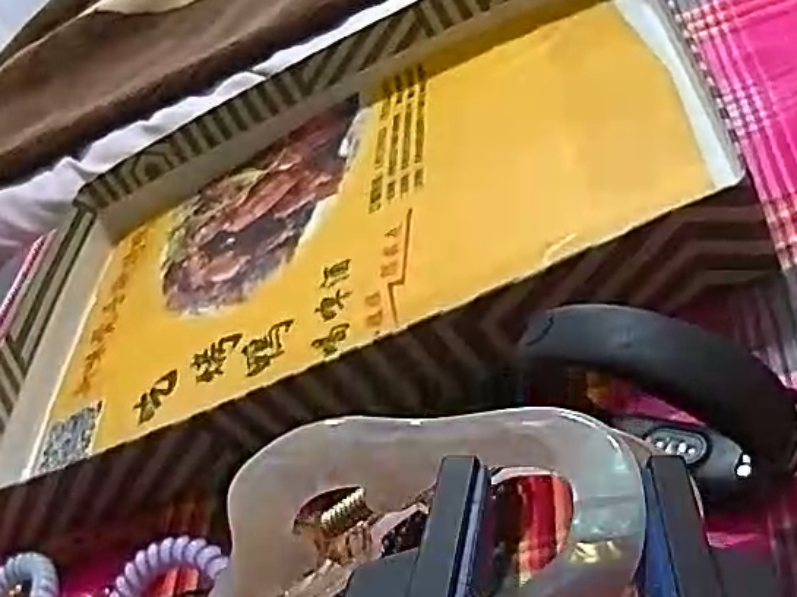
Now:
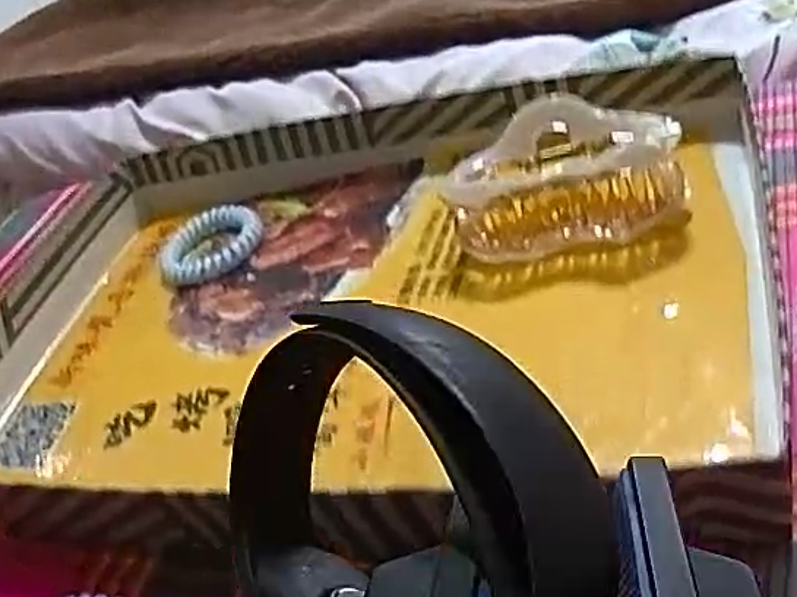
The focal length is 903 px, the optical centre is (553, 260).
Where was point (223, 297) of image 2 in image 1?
[210, 265]
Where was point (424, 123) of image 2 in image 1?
[349, 60]
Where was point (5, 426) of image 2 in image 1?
[40, 448]
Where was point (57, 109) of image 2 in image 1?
[0, 189]
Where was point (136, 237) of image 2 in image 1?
[112, 254]
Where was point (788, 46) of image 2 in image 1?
out of view
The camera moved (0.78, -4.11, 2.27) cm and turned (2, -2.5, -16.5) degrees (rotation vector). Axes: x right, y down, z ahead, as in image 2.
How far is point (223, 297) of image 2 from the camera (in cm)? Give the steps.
Match in image 1: (210, 265)
Lens distortion: too large to triangulate
Depth by eye ≈ 36.3 cm
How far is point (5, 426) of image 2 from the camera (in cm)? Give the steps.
Match in image 1: (40, 448)
Lens distortion: too large to triangulate
Depth by eye ≈ 33.0 cm
